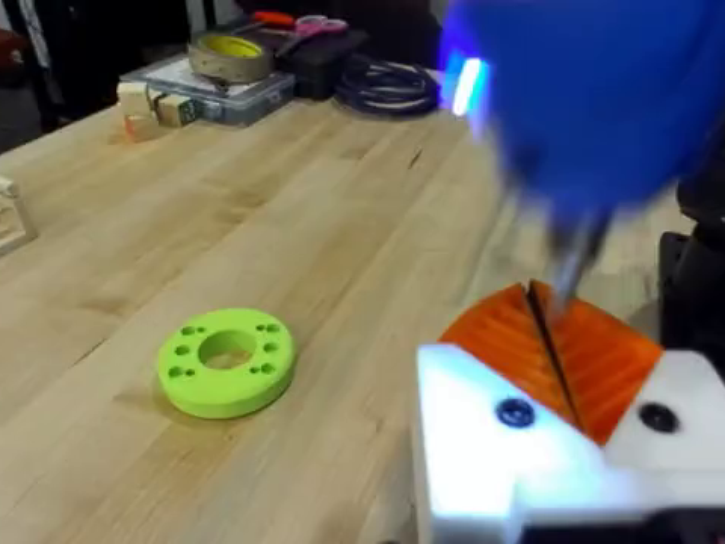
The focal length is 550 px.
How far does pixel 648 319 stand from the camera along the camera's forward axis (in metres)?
0.433

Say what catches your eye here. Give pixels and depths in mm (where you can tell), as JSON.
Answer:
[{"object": "white holder", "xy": [580, 452]}, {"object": "bright green holed disc", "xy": [224, 360], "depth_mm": 388}]

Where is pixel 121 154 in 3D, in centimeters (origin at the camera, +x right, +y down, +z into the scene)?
(-27.3, -13.3, 64.5)

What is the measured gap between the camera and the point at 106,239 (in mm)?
508

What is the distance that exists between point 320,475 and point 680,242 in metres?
0.402

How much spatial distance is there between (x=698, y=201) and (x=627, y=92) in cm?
34.5

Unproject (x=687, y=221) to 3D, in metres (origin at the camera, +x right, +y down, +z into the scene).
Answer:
(0.342, -0.053, 0.558)

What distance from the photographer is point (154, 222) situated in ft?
1.748

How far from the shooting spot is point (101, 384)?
374 millimetres

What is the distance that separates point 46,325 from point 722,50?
45.2cm

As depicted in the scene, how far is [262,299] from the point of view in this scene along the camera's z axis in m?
0.445

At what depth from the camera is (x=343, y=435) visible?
1.119 feet

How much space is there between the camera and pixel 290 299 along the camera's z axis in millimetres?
446

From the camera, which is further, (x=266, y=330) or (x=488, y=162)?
(x=488, y=162)

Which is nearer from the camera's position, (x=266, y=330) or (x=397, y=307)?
(x=266, y=330)

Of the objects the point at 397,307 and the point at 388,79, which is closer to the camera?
the point at 397,307

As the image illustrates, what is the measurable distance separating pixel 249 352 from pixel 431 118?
0.487 meters

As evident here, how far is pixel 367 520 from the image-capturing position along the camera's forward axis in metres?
0.298
